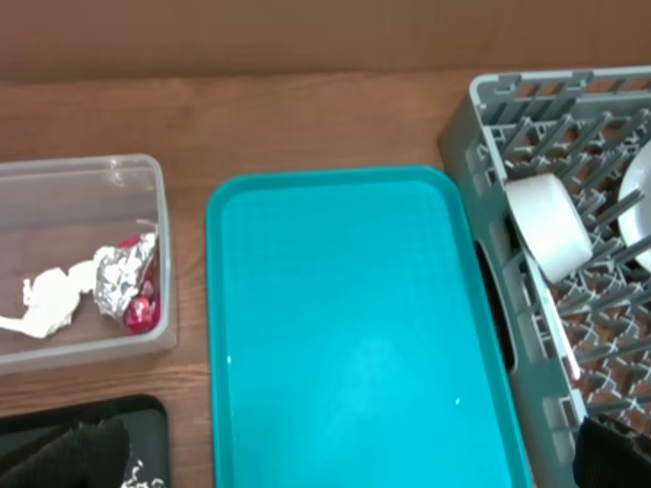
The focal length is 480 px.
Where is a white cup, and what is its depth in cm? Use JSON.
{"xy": [552, 232], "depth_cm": 45.0}
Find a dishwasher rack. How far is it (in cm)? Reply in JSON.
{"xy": [562, 123], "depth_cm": 54.8}
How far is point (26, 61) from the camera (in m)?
0.569
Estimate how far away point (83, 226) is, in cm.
52.3
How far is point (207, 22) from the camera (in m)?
0.552
